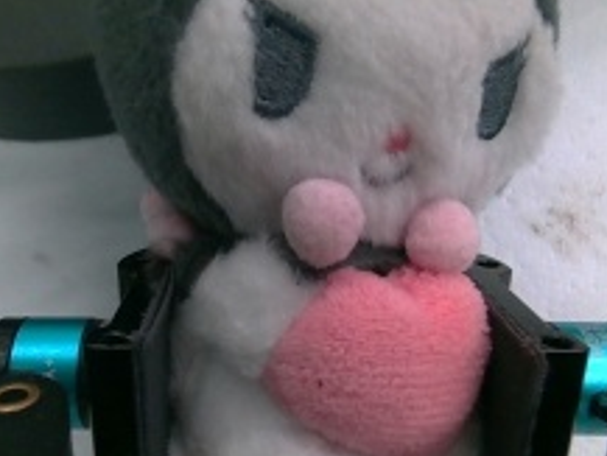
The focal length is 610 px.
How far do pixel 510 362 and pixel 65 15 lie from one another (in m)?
0.125

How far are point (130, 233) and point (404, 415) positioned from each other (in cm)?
8.2

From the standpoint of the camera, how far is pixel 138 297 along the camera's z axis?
7.6cm

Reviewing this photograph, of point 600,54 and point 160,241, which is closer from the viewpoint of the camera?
point 160,241

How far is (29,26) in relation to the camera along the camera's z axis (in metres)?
0.138

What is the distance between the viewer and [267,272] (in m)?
0.065

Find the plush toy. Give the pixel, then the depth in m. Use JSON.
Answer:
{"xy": [342, 275], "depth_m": 0.065}

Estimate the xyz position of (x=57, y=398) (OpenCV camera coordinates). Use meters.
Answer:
(-0.027, 0.019, 0.064)

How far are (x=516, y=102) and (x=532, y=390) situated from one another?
1.23 inches

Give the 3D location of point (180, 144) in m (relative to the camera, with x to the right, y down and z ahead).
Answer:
(-0.013, -0.009, 0.064)

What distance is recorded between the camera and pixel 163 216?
0.083 m

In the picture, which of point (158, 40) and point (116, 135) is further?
point (116, 135)

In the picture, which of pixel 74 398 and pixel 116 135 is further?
pixel 116 135

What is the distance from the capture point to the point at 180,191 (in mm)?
67

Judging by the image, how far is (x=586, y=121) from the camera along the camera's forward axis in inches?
5.61

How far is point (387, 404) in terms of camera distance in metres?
0.062

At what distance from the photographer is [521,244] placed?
0.132m
